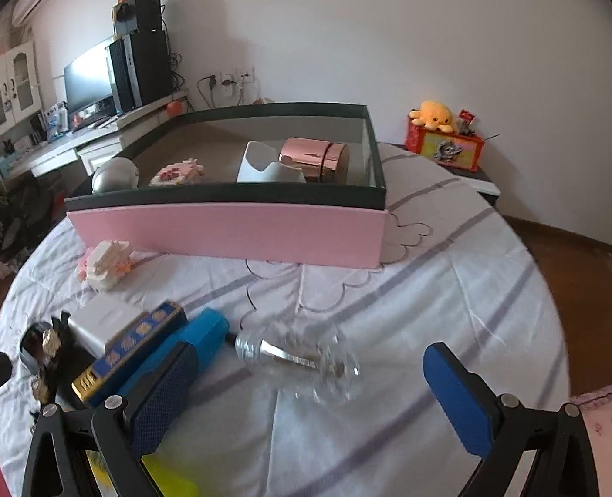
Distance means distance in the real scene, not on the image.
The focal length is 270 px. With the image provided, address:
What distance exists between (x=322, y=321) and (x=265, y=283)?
0.045 m

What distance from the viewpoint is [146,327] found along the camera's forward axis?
0.390ft

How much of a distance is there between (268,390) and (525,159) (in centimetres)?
165.9

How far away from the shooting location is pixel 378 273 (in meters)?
0.168

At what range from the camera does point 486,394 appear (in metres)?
0.061

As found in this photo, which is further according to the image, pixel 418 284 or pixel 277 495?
pixel 418 284

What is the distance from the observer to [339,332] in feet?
0.451

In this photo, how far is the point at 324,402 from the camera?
0.109 meters

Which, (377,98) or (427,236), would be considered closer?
(427,236)

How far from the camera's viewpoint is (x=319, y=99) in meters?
1.107

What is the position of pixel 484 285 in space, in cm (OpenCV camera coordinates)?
(12.2, 2.3, 15.4)

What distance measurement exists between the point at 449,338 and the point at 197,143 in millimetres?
391

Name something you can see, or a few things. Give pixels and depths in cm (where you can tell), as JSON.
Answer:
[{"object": "white adapter", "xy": [101, 319], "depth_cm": 11.8}, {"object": "patterned blue-and-gold bar", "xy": [131, 349], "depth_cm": 10.5}, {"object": "clear glass bottle", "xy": [301, 358]}, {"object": "rose-gold canister", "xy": [314, 158], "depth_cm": 21.3}, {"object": "white holder", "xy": [266, 166]}, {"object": "blue case", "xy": [175, 354], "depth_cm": 9.1}]

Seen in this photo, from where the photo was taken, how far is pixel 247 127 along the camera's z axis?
0.341 meters

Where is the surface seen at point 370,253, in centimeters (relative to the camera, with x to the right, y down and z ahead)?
(4.0, 0.3, 16.4)

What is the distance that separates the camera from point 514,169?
1117 millimetres

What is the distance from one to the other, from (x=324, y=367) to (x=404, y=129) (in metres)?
1.297

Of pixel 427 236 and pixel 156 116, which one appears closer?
pixel 427 236
